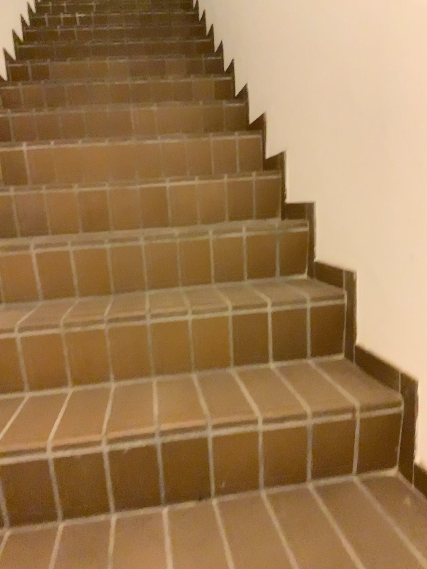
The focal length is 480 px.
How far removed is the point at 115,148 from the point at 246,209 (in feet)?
2.19

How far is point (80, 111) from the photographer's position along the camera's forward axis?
2287mm

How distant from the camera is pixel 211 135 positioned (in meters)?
2.05

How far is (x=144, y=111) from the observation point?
224 centimetres

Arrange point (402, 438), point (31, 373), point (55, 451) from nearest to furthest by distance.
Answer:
point (55, 451) → point (402, 438) → point (31, 373)

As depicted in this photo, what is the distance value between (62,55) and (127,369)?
7.56 ft

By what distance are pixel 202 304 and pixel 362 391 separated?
452mm

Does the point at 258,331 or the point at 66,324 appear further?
the point at 258,331

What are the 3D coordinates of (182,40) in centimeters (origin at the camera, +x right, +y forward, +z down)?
(-19, 301, -151)

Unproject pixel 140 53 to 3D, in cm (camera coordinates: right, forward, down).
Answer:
(-43, 283, -134)

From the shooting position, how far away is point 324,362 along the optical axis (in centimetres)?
128

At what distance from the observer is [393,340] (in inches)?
40.3

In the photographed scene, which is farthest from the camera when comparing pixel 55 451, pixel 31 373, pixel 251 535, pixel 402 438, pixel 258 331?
pixel 258 331

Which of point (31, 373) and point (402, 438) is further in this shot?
point (31, 373)

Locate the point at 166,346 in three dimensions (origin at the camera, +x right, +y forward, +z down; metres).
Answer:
(-0.12, 1.24, 0.18)

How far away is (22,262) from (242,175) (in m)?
0.85

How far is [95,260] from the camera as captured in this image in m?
1.46

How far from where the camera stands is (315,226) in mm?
1529

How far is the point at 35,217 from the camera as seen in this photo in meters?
1.70

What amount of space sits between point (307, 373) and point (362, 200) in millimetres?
453

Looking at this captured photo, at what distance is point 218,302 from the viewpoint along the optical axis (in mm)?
1274

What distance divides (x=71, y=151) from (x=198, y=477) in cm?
149
